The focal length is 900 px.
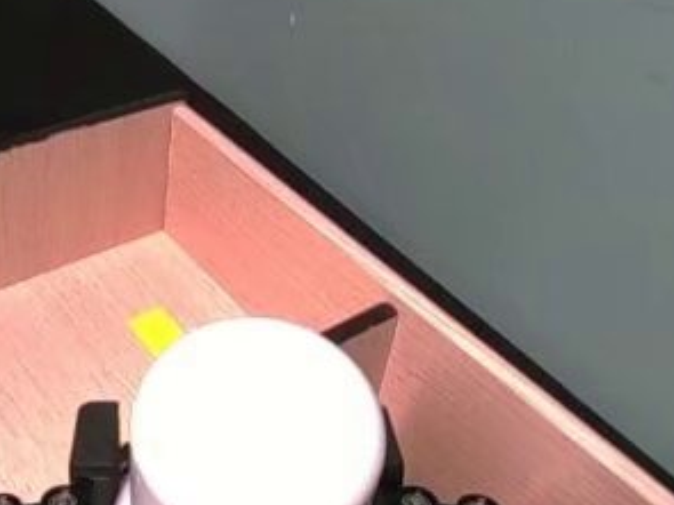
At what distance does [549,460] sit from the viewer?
8.94 inches

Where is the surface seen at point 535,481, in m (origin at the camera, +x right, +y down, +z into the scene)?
(0.046, 0.054, 0.233)

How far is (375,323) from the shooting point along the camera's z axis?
243mm

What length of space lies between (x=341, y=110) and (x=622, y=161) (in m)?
0.169

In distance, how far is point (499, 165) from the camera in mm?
431

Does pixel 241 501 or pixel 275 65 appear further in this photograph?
pixel 275 65

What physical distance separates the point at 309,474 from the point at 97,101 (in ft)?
1.546

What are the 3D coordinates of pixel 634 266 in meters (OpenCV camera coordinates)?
(0.120, 0.004, 0.396)

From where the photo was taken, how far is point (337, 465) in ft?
0.402

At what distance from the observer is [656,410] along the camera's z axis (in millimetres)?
414

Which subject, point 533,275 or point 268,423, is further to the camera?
point 533,275

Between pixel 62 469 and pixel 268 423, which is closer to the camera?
pixel 268 423

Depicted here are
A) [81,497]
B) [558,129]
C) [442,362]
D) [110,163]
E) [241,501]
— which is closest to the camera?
[241,501]

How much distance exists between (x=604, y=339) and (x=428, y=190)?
11.0 cm

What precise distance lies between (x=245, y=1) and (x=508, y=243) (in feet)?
0.714

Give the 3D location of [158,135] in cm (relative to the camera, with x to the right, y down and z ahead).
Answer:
(-6.1, -4.0, 30.1)

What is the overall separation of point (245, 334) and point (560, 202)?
0.974ft

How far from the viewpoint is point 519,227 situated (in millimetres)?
435

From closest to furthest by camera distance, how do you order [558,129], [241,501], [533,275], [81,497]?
[241,501] < [81,497] < [558,129] < [533,275]

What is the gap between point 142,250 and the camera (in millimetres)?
320

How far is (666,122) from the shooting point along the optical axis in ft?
1.185

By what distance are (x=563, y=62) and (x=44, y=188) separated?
8.76 inches

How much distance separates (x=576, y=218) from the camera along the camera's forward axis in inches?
16.07
